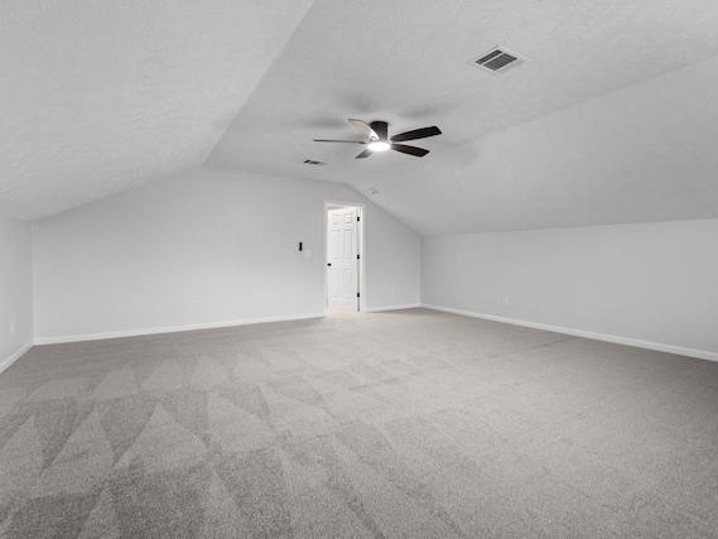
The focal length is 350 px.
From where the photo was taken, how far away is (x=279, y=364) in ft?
12.4

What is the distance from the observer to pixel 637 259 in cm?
443

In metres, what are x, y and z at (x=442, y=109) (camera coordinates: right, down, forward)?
(0.80, -1.53, 3.39)

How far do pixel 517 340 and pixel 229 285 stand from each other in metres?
4.48

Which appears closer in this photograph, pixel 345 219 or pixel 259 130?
pixel 259 130

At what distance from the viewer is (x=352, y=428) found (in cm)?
236

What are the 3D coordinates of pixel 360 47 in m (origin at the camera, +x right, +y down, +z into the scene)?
(0.01, -1.51, 2.41)

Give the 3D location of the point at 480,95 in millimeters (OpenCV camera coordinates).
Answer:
(1068, -1530, 3106)

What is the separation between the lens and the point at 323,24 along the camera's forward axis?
2.18 meters

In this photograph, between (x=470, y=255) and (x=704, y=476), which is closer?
(x=704, y=476)

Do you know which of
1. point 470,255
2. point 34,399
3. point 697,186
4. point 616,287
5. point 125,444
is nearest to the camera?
point 125,444

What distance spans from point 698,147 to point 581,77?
1.39m

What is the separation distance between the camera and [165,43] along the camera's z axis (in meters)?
1.81

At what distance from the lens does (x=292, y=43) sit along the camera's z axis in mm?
2382

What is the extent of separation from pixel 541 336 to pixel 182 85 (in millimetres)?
5084

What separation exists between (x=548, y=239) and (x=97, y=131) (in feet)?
18.4

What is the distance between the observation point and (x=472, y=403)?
9.09 feet

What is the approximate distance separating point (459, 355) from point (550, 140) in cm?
256

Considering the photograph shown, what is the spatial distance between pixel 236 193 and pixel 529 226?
4.76 meters

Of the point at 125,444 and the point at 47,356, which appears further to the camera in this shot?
the point at 47,356

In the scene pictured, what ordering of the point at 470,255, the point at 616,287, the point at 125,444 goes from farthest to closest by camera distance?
the point at 470,255 → the point at 616,287 → the point at 125,444

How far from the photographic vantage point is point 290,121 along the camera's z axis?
12.3 feet

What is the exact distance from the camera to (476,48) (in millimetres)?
2398
